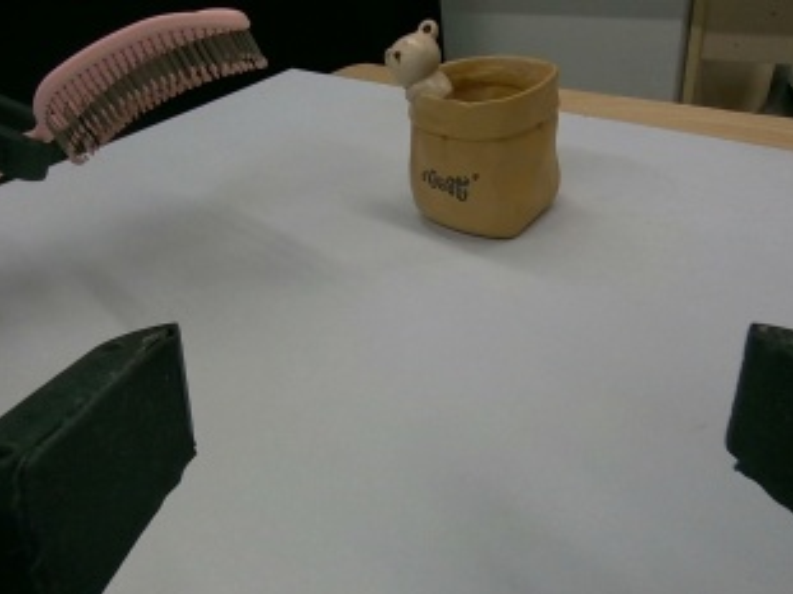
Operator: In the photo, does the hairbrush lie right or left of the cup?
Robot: left
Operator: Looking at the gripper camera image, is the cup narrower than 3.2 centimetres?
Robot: nope
